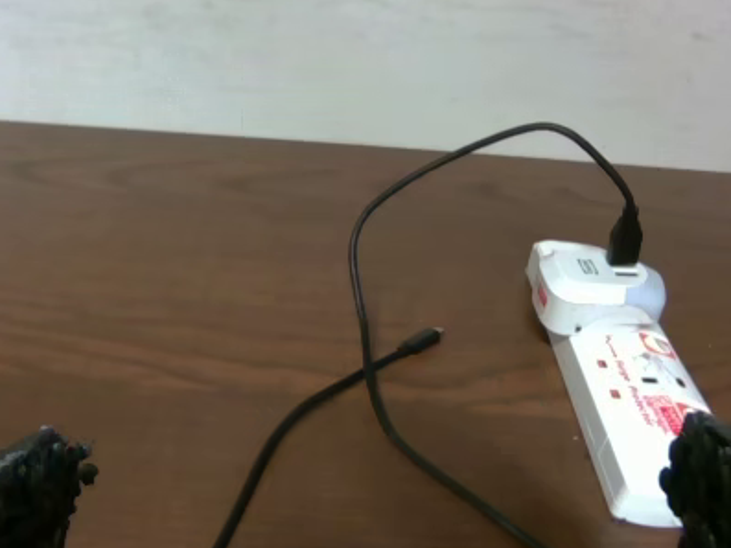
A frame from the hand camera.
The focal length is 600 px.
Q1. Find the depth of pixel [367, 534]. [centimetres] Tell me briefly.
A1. 26.7 cm, roughly.

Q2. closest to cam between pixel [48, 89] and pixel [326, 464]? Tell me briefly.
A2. Pixel [326, 464], it seems.

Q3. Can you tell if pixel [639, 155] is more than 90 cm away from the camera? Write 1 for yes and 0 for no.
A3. 0

